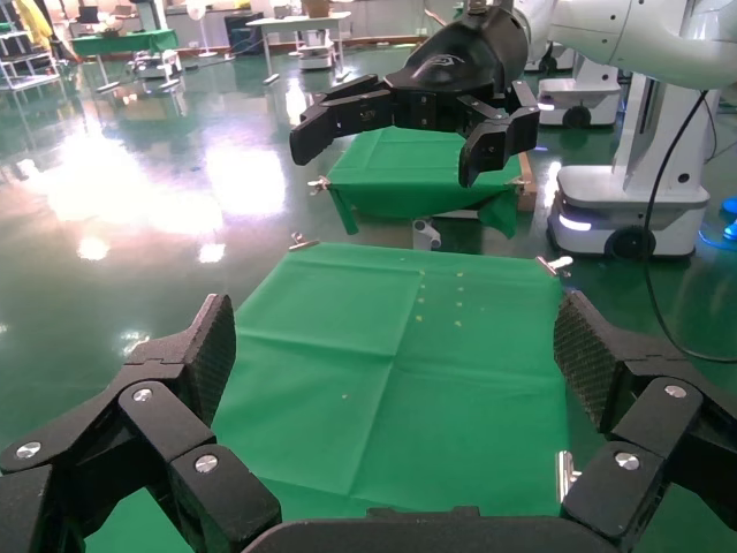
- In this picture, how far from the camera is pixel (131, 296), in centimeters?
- approximately 144.6 centimeters
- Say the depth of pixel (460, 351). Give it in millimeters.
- approximately 851 millimeters
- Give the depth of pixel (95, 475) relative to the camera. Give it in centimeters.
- approximately 9.7 centimeters
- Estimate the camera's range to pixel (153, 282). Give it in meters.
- approximately 1.504 meters
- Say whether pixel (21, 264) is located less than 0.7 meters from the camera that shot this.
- no
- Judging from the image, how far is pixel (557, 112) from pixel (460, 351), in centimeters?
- approximately 250.3 centimeters
